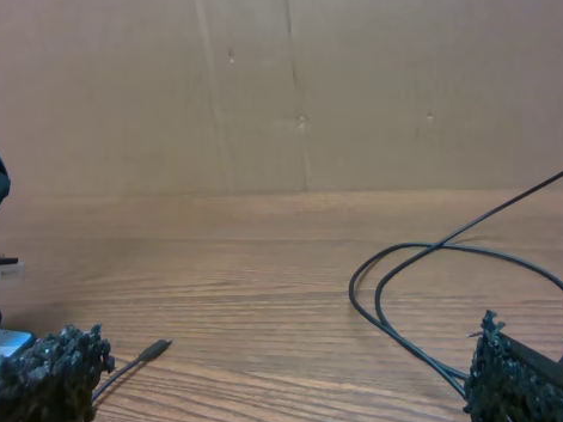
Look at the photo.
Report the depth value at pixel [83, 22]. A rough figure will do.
65 centimetres
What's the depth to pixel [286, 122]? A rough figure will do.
62 centimetres
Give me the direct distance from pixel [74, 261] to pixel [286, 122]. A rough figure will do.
37 centimetres
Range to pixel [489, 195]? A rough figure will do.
55 centimetres
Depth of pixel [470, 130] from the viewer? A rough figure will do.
55 centimetres
